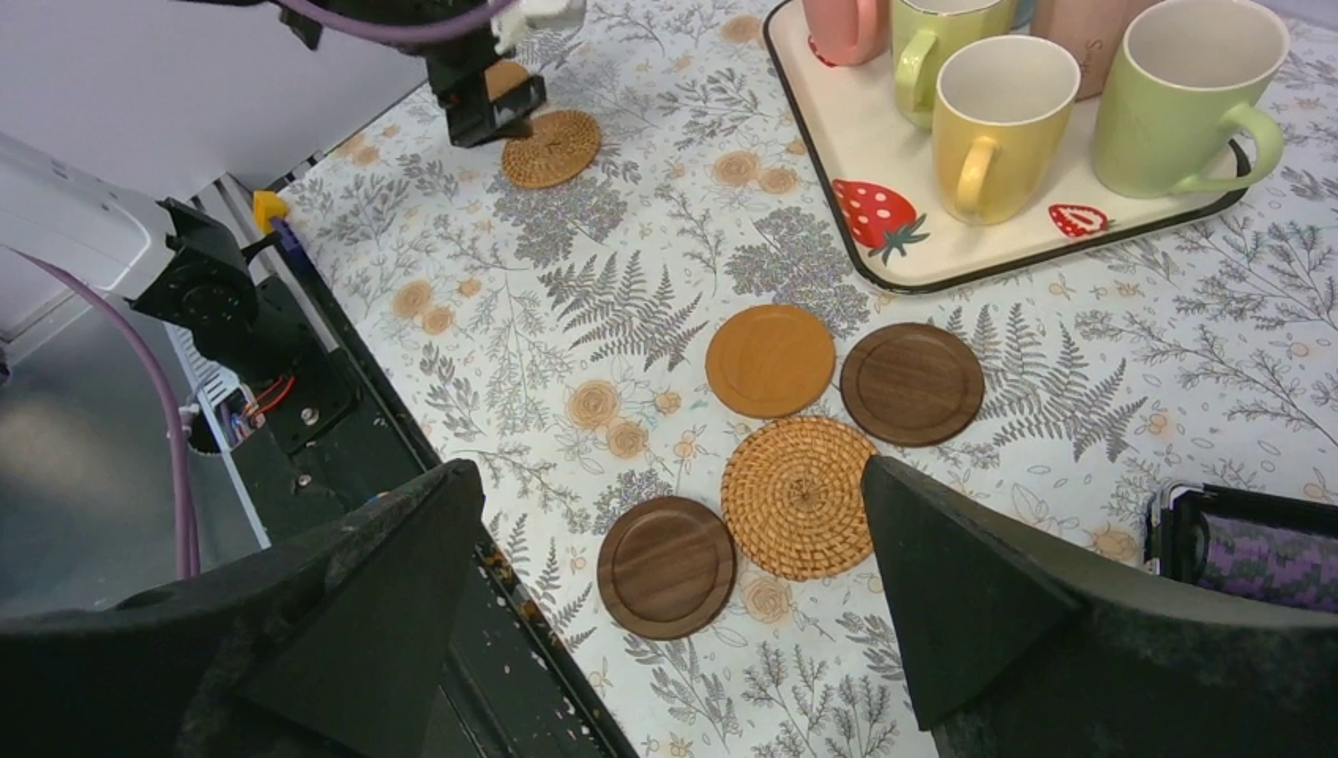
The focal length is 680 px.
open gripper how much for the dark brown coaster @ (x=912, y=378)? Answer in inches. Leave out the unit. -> 3.5
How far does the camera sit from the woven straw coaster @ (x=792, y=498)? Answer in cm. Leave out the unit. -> 43.1
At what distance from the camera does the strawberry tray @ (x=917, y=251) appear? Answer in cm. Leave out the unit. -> 49.3
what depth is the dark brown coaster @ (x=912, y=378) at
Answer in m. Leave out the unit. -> 0.449
